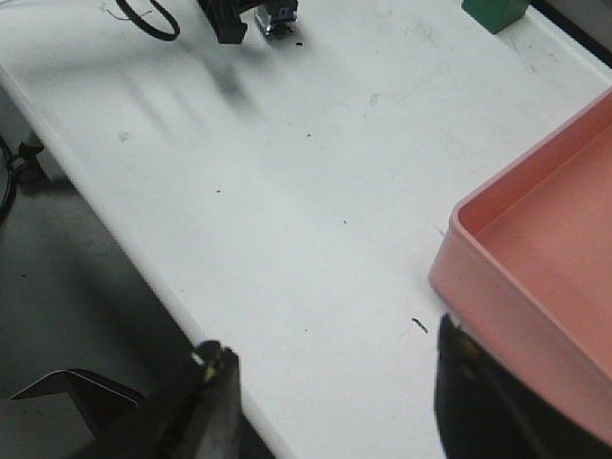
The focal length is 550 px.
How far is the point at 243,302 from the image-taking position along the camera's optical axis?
41.6 centimetres

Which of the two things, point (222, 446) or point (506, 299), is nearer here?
point (222, 446)

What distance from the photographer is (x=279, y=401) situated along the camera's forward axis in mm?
386

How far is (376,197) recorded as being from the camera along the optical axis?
46.6 centimetres

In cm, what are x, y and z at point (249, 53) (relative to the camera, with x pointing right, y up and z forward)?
(-5.3, 16.6, 52.4)

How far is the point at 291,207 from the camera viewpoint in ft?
1.49

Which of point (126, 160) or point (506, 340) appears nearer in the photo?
point (506, 340)

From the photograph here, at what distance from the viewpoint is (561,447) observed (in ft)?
0.24

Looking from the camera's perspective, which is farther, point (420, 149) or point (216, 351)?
point (420, 149)

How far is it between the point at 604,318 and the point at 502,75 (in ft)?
0.82

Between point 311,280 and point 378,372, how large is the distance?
85 millimetres

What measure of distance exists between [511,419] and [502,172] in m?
0.30

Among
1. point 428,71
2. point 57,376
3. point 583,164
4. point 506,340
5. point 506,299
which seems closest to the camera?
point 506,299

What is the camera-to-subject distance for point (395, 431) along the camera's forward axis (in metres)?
0.38

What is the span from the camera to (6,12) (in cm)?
52.0

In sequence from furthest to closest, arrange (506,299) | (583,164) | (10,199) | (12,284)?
(10,199) > (12,284) > (583,164) > (506,299)

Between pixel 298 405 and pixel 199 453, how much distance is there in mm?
313

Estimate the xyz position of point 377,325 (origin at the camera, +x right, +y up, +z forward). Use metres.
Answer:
(0.054, -0.072, 0.415)

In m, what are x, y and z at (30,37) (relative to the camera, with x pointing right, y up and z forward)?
(-0.247, 0.173, 0.510)

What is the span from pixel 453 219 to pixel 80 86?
34.4 cm

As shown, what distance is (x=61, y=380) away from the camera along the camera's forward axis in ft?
2.98

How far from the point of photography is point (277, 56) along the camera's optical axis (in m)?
0.53

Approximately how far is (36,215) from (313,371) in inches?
40.14
